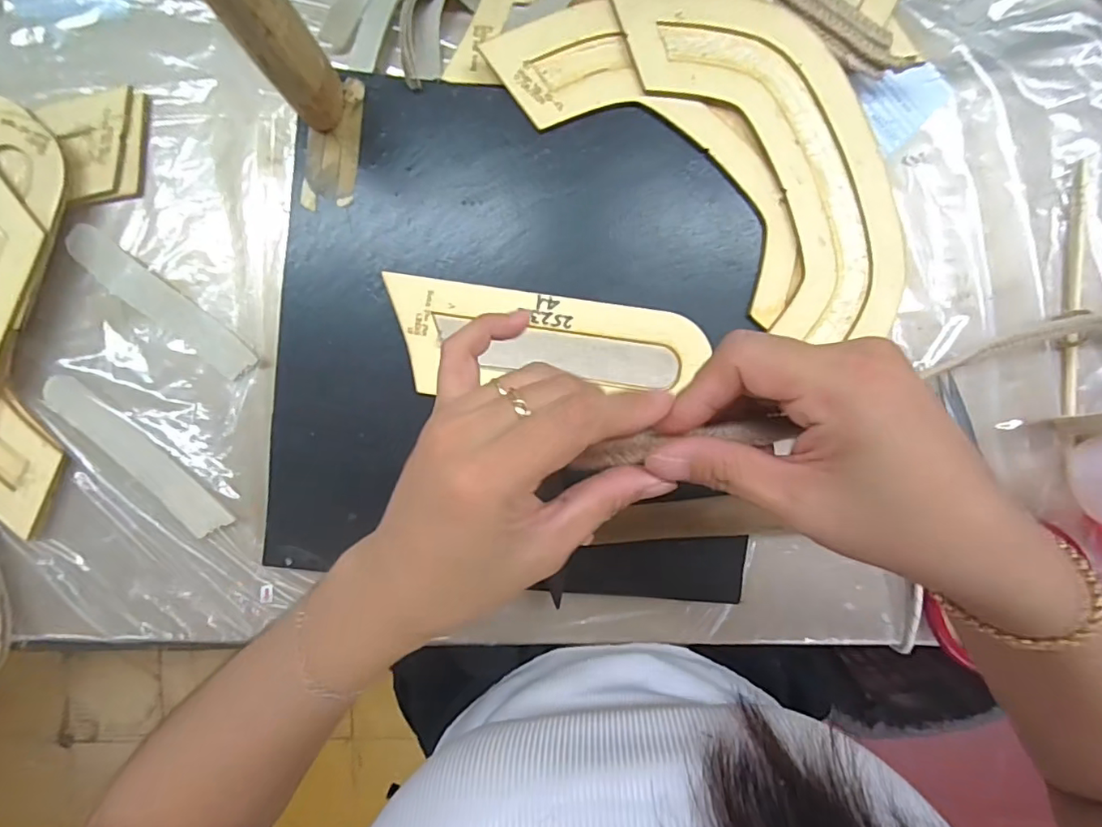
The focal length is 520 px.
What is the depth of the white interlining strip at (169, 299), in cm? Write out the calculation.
Edge pixels: (68, 233), (249, 371)
True size ≈ 14.7 cm
Size in the image = √((249 - 68)² + (371 - 233)²) = 228 px
Depth = focal length × true size / size in the image = 520 × 14.7 / 228 = 33.5 cm
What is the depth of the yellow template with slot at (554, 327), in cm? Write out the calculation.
Edge pixels: (392, 306), (711, 352)
True size ≈ 19.7 cm
Size in the image = √((711 - 392)² + (352 - 306)²) = 322 px
Depth = focal length × true size / size in the image = 520 × 19.7 / 322 = 31.8 cm
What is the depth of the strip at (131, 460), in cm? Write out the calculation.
Edge pixels: (48, 378), (219, 528)
True size ≈ 15.1 cm
Size in the image = √((219 - 48)² + (528 - 378)²) = 227 px
Depth = focal length × true size / size in the image = 520 × 15.1 / 227 = 34.6 cm
